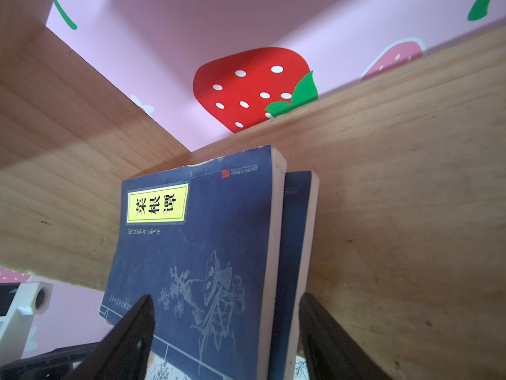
For the yellow label to get to the navy book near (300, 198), it must be dragged across the image to the right.
the depth move for the yellow label to reach the navy book, relative to the camera, is closer
